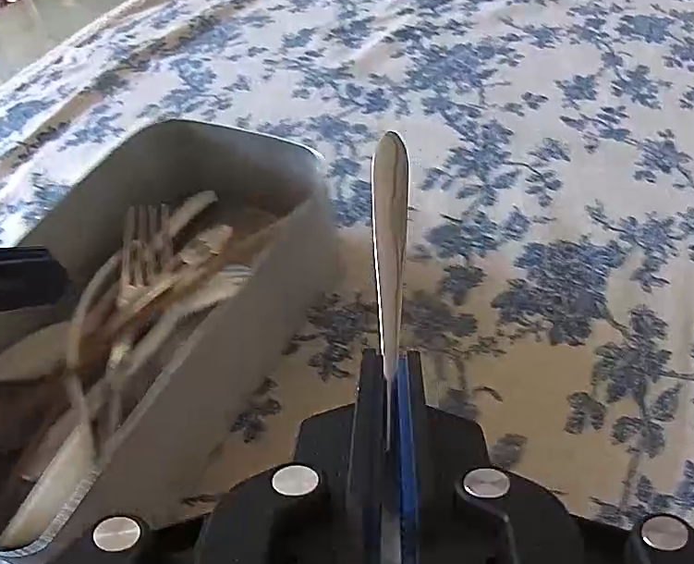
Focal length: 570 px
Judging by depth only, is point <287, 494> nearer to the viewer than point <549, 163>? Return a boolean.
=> True
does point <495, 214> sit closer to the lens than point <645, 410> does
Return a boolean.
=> False
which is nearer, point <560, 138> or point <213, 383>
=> Point <213, 383>
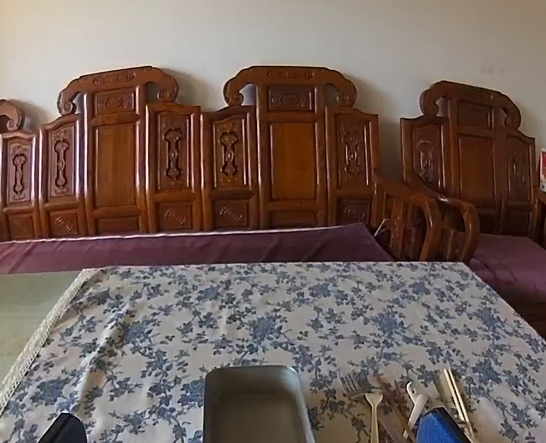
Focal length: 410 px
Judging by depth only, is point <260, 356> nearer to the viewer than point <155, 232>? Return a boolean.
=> True
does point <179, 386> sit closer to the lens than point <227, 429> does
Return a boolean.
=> False
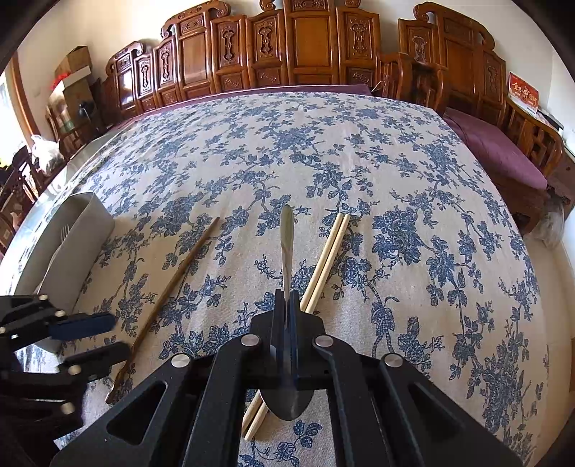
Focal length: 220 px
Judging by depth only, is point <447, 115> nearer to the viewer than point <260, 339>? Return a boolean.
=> False
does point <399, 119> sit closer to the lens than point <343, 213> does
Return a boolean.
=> False
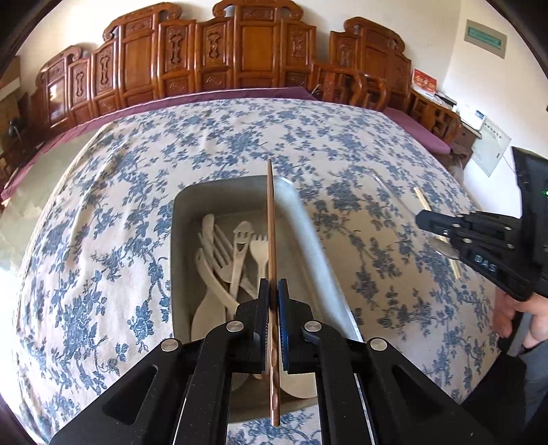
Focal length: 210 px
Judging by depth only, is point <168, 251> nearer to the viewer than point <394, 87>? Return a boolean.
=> True
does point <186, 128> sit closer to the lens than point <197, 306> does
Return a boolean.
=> False
